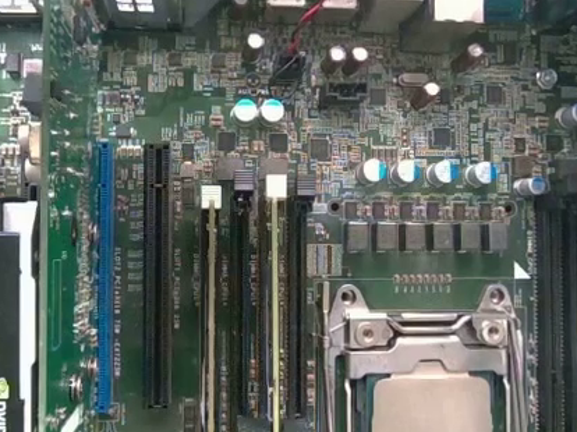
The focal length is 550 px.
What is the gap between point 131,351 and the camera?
0.19 metres

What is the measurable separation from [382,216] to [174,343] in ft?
0.28

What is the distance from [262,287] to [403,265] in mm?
53

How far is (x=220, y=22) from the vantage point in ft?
0.65

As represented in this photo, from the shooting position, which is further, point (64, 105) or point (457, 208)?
point (457, 208)

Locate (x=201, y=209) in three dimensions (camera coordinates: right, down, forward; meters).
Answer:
(-0.031, -0.002, 0.194)

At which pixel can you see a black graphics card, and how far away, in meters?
(6, 364), 0.116 meters

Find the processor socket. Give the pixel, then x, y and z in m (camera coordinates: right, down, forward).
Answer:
(436, 424), at (0.052, 0.073, 0.196)

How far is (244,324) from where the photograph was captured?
19.0 centimetres

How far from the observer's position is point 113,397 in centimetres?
18.5

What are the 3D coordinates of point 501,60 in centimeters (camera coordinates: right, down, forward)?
(8.0, -5.8, 21.6)

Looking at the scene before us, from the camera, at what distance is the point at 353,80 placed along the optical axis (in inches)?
8.11

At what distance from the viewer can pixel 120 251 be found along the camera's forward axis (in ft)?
0.62

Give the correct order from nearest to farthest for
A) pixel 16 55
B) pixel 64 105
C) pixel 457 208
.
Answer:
pixel 64 105, pixel 16 55, pixel 457 208

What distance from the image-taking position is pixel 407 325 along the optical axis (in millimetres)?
199

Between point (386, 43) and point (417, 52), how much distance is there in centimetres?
1.2

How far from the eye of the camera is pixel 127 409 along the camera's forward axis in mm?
186

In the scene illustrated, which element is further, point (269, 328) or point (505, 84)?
point (505, 84)

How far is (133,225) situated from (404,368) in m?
0.11
